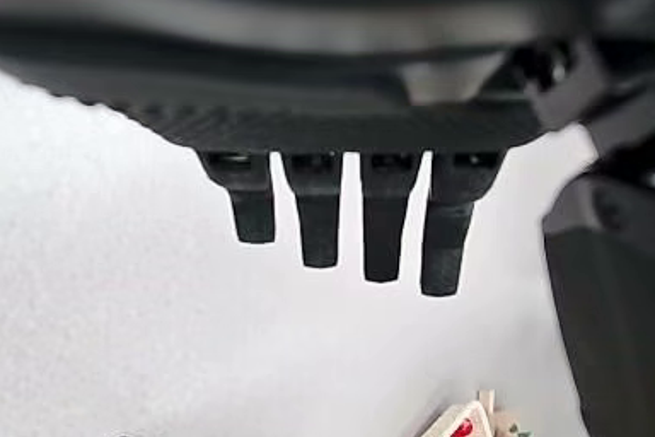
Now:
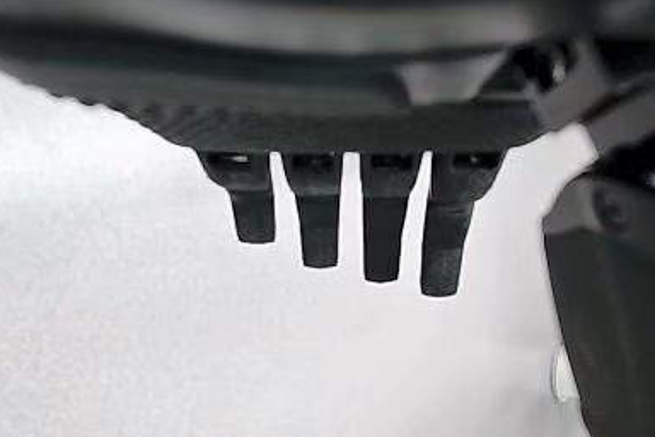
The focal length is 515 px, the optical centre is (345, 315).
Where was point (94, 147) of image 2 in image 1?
hidden
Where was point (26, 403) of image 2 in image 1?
[25, 341]
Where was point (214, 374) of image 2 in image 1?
[216, 307]
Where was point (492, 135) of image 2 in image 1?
on the gripper
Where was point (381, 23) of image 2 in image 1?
on the gripper
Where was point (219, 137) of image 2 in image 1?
on the gripper
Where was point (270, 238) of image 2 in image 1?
on the gripper
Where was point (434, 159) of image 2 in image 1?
on the gripper
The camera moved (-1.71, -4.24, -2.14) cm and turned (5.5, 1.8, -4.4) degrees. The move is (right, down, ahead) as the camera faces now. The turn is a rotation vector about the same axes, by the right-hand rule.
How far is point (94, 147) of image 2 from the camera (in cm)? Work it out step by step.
Same point in image 1: hidden, so can't triangulate
Depth: about 60.8 cm
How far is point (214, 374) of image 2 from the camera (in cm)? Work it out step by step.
Same point in image 1: (216, 307)
Lens distortion: small
Corrected for the turn = (216, 307) rotated by (-5.5, -1.8, 4.4) degrees = (197, 346)
Disparity in y = 346 - 374 = -28 px
Pixels from centre = 346 - 315 = 31 px
Depth = (focal length * move down - pixels from centre * move ahead) / disparity = (515 * (-4.24) - 31 * (-2.14)) / (-28) = (-2183.6 - (-66.34)) / (-28) = -2117.26 / (-28) = 75.6 cm
